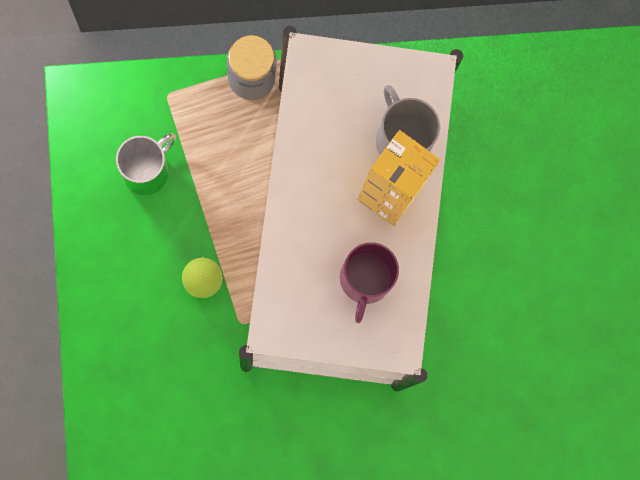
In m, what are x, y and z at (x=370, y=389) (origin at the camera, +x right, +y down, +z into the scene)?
(0.089, 0.263, 2.208)

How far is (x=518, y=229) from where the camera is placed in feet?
7.450

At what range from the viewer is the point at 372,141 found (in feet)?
6.452

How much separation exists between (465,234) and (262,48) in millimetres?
494

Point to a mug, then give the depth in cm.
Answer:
[407, 121], 197.1 cm

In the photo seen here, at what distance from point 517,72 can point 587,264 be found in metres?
0.377

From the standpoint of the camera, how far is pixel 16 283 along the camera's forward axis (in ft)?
9.569

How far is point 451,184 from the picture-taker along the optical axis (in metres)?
2.278

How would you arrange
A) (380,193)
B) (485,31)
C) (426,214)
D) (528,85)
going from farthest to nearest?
(485,31), (528,85), (426,214), (380,193)

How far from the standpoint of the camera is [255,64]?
2.159 meters

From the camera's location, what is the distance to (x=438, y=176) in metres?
1.963

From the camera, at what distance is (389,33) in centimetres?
306.8

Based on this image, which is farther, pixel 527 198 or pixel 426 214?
pixel 527 198

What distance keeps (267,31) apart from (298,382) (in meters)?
1.141

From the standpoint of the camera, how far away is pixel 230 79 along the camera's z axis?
2.220 m

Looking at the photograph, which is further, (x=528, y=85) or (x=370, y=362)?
(x=528, y=85)

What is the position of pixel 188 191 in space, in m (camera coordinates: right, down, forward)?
(-0.236, -0.087, 2.249)

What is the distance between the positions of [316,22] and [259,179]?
91.5 cm
